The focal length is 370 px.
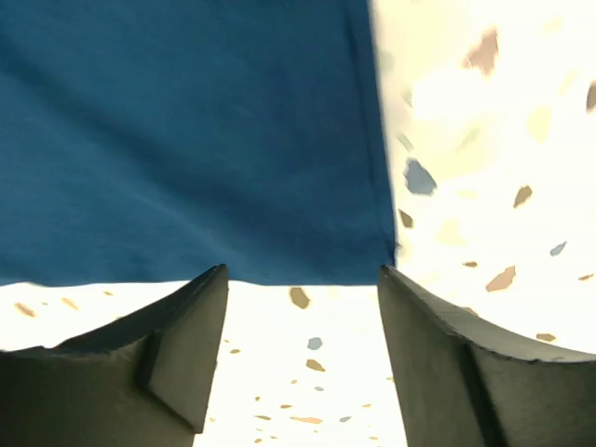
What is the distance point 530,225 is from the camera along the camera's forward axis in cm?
18.1

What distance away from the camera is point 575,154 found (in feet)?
0.517

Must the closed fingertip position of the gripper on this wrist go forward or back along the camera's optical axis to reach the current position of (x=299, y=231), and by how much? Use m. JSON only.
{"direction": "forward", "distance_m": 0.044}

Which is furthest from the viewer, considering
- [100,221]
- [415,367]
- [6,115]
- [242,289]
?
[242,289]

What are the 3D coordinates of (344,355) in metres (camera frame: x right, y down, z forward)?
(0.027, 0.089, 0.258)

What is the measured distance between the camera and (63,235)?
0.691 ft

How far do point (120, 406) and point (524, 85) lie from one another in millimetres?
169

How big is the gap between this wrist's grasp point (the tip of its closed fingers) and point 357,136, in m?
0.065

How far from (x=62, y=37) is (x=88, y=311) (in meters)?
0.182

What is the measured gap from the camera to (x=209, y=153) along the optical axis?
173 millimetres

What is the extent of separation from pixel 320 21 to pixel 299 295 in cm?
14.9

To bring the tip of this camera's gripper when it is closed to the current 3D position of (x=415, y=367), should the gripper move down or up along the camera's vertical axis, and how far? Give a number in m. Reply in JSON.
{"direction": "down", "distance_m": 0.020}

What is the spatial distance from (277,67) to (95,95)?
8.3 cm

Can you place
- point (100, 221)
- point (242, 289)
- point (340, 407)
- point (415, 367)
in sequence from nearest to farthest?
point (415, 367)
point (100, 221)
point (242, 289)
point (340, 407)

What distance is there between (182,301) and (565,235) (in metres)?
0.185

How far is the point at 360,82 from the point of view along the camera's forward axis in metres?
0.149

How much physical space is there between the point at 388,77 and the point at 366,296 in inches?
4.95

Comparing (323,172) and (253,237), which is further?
(253,237)

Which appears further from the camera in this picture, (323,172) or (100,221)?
(100,221)

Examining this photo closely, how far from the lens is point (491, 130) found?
0.510 feet

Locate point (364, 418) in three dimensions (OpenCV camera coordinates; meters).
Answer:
(0.050, 0.159, 0.306)

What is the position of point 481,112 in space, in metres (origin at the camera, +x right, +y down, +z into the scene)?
(0.073, -0.049, 0.151)

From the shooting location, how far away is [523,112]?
15.0 centimetres

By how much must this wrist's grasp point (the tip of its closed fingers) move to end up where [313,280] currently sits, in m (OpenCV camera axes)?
(0.006, 0.012, 0.064)

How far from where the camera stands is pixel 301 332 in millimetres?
247

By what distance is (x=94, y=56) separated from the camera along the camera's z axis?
0.152 meters

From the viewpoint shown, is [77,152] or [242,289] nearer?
[77,152]
